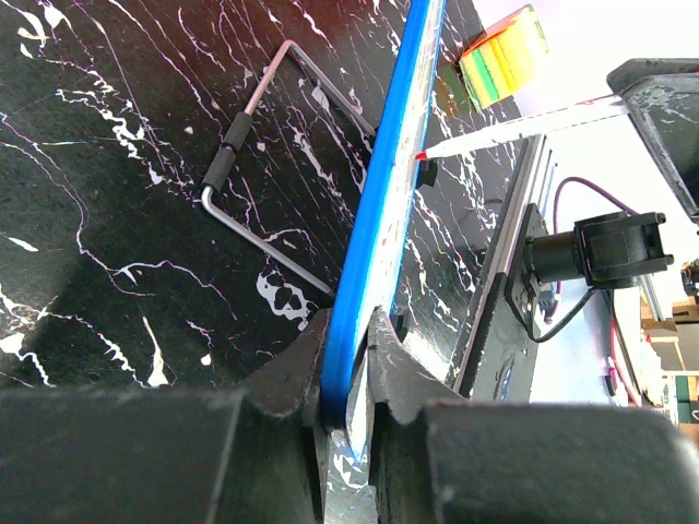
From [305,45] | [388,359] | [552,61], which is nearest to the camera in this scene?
[388,359]

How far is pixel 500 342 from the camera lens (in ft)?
1.562

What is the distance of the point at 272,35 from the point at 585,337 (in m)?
0.697

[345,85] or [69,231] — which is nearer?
[69,231]

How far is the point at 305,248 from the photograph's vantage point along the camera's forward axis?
0.933 ft

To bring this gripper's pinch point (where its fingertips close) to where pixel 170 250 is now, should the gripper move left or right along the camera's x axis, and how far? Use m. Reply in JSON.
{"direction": "left", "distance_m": 0.090}

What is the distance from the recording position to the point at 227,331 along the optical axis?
0.232 meters

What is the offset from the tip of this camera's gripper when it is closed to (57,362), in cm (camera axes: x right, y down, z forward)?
(-11.8, 2.0, 2.3)

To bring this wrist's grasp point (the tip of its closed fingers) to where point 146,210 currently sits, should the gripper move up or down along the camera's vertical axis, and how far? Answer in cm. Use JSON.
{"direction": "up", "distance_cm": 4.7}

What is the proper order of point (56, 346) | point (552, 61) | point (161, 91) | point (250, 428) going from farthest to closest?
point (552, 61) → point (161, 91) → point (56, 346) → point (250, 428)

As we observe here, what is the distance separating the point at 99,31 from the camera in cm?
20.7

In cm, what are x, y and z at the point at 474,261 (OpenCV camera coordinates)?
(13.6, -0.5, 47.1)

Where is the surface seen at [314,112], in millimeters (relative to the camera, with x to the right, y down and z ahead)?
(-27, -113, 314)

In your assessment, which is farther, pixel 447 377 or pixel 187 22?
pixel 447 377

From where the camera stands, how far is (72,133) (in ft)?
0.624

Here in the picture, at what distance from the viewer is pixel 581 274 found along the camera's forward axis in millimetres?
523

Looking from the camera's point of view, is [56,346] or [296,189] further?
[296,189]

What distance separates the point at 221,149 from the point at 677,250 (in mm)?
492

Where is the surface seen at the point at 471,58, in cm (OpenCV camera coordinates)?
(14.9, -25.7, 52.3)

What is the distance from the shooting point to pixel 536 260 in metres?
0.554

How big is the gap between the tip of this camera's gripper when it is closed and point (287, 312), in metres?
0.122

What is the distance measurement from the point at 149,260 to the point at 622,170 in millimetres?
850

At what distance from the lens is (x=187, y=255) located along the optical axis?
22.2 cm

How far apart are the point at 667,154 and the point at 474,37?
46.6 cm

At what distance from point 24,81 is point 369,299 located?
7.10 inches

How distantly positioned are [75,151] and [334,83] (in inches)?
8.20

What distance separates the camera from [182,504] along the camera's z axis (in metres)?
0.030
